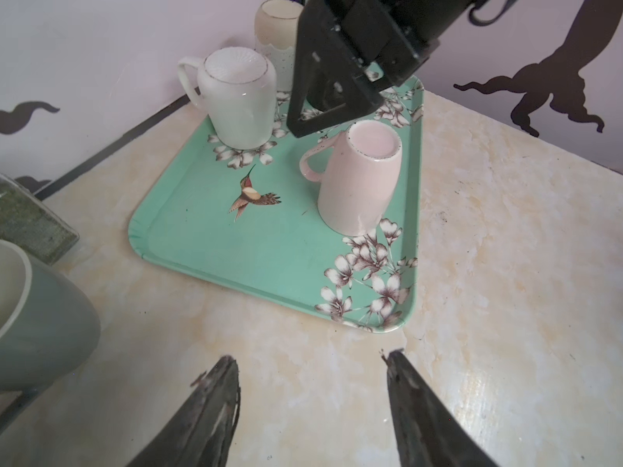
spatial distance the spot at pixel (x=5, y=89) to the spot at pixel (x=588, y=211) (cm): 73.5
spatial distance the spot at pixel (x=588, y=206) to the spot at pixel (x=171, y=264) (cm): 55.8
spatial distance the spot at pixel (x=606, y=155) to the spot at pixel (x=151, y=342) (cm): 75.4
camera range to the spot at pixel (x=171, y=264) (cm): 26.7
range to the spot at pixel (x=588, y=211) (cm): 37.3
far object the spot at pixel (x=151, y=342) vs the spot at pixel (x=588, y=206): spot at pixel (x=588, y=206)
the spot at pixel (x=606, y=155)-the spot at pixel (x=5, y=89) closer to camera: spot at pixel (x=5, y=89)
